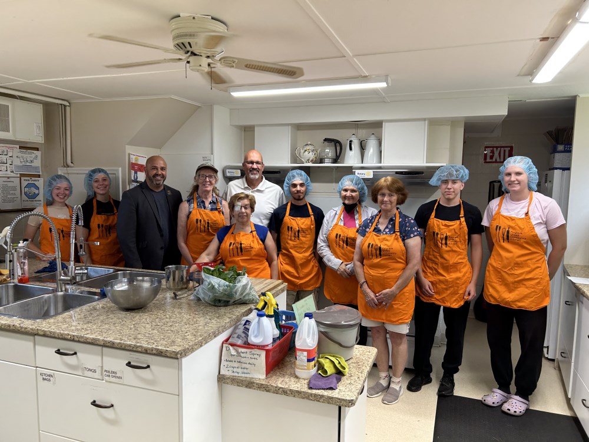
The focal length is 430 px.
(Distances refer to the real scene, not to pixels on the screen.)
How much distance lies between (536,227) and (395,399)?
4.67 ft

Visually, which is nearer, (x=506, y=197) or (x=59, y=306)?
(x=59, y=306)

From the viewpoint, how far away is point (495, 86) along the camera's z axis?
3.02 metres

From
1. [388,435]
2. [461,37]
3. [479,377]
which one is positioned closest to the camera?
[461,37]

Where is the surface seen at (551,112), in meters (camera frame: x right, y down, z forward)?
(2.42, -1.02, 4.05)

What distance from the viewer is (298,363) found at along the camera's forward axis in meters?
1.67

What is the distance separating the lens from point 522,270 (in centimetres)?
265

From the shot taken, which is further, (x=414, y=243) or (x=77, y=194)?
(x=77, y=194)

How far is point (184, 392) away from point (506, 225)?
2158 millimetres

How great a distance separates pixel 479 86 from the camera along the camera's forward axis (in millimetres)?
3045

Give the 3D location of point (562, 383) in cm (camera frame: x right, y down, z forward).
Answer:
(196, 119, 314)

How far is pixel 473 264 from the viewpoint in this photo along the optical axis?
117 inches

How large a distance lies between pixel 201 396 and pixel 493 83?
105 inches

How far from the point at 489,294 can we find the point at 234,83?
2.22 meters

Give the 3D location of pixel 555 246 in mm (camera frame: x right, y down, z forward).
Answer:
(1632, 160, 2689)

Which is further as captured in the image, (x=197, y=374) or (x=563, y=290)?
(x=563, y=290)

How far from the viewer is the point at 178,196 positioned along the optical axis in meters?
3.55

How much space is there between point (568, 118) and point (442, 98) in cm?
190

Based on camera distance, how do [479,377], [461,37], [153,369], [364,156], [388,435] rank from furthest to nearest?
[364,156]
[479,377]
[388,435]
[461,37]
[153,369]

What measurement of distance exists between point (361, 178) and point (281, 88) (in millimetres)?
1007

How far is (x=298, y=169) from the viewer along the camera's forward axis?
12.6 ft

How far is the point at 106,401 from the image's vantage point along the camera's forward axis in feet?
5.50

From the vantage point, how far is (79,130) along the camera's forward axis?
3.89m
